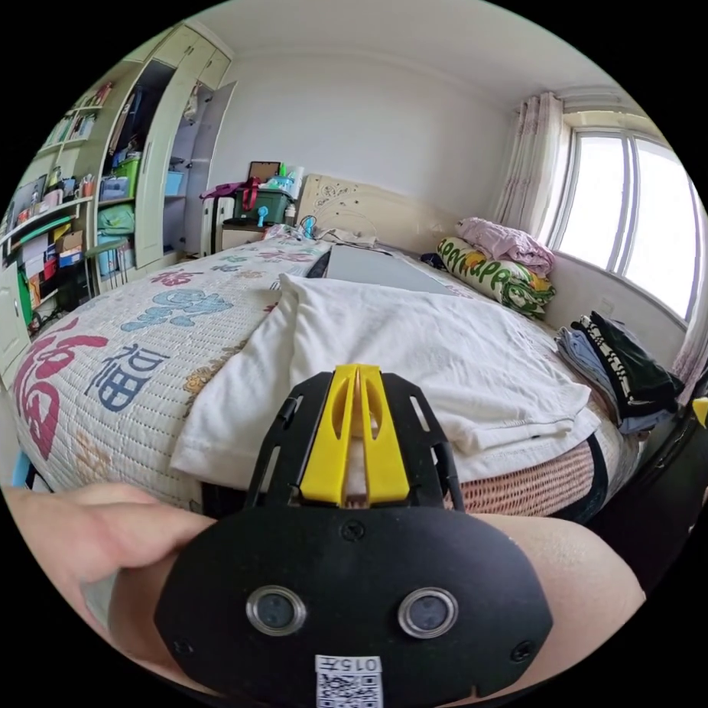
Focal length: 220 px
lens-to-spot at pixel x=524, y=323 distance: 1.285 metres
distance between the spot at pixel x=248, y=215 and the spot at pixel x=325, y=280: 2.792 metres
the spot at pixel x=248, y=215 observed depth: 2.356 metres
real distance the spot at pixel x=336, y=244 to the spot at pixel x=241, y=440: 2.257 metres
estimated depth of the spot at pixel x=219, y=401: 0.197 metres
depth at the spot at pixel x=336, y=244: 2.074 metres
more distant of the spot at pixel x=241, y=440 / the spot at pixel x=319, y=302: the spot at pixel x=319, y=302
